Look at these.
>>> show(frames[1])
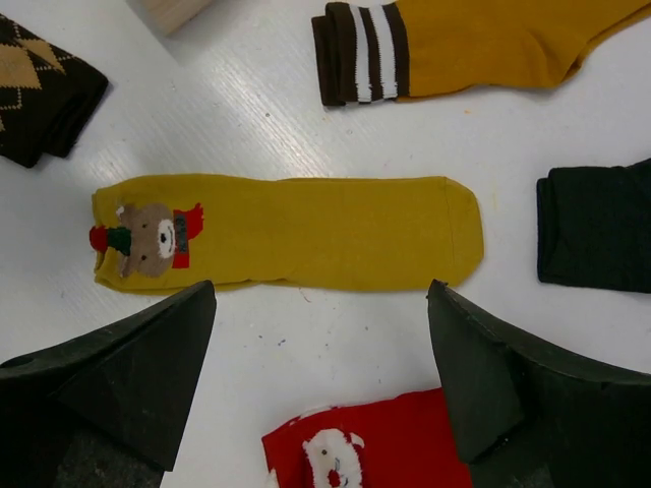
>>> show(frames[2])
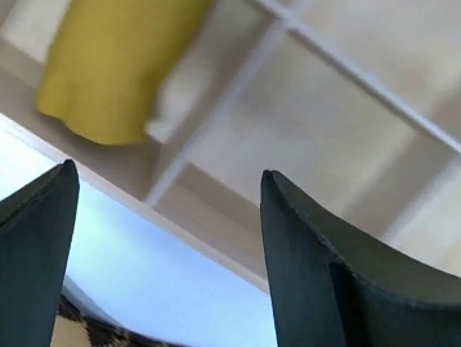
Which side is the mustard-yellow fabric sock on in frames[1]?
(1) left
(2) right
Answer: (1)
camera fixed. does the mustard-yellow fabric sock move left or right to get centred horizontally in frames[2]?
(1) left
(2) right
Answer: (2)
